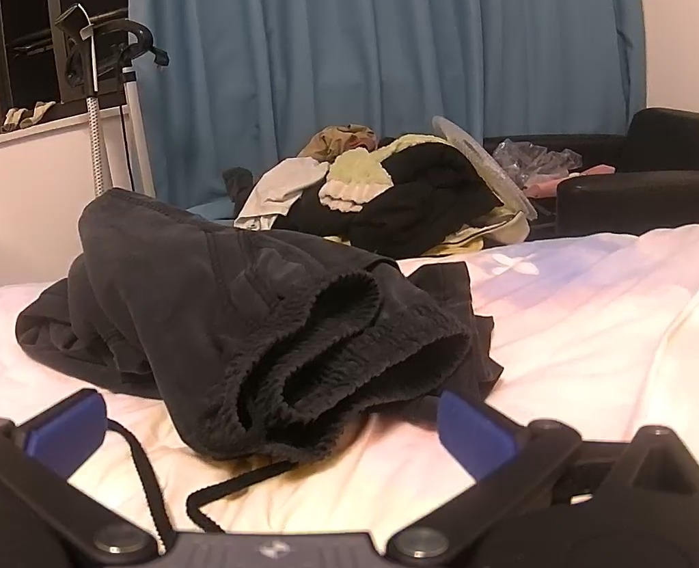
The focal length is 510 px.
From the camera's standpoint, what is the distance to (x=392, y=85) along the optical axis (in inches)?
60.17

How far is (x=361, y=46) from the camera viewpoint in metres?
1.47

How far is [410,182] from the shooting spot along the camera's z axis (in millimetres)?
1184

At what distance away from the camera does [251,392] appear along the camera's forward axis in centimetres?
30.1

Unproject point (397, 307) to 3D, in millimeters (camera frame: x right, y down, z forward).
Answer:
(37, 18, 396)

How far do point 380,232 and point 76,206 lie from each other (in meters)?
1.12

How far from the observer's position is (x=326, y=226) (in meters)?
1.18

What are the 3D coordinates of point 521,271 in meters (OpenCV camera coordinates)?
(0.201, -0.014, 0.569)

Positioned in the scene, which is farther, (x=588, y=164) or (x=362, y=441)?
(x=588, y=164)

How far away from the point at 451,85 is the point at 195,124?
0.83 meters

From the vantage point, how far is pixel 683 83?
1.38m

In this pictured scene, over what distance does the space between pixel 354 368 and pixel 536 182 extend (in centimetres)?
123.4

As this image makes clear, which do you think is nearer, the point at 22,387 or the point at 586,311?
the point at 22,387

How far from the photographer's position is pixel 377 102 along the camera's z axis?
153.9 centimetres

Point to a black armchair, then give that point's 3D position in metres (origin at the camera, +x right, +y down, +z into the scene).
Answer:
(667, 179), at (0.694, -0.216, 0.928)

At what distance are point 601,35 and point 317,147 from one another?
113.6 centimetres

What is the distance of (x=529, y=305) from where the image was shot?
50.5 cm

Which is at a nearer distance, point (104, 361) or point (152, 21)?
point (104, 361)
